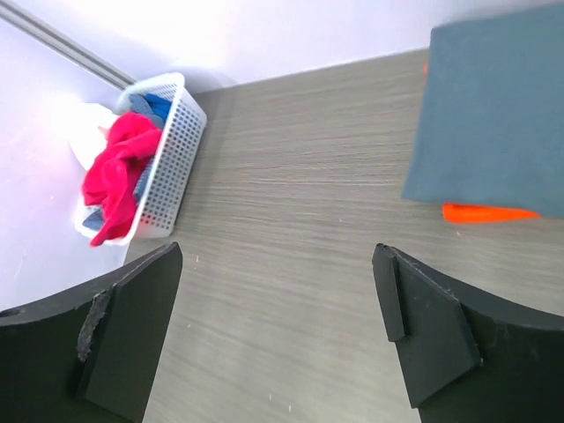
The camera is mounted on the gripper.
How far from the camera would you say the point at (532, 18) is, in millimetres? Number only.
366
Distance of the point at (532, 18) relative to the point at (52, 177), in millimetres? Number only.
838
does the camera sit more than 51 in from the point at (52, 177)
Nope
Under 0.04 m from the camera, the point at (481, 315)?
Nope
